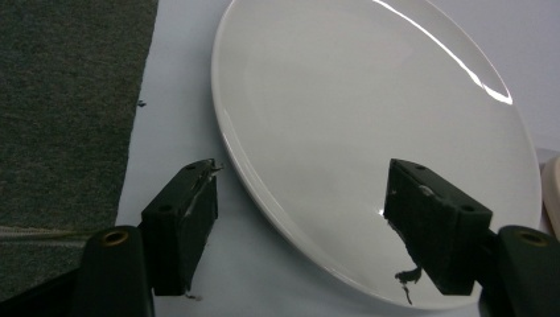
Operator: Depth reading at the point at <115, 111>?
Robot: 66.5 cm
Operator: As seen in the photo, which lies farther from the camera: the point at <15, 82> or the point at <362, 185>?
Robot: the point at <15, 82>
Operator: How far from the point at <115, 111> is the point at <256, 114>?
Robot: 64.9 cm
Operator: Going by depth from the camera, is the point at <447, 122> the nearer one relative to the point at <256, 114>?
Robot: no
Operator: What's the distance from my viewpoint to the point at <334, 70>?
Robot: 16.9 cm
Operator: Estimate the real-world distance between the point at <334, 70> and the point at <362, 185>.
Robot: 7.1 cm
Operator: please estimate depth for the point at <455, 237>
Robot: 6.5 cm
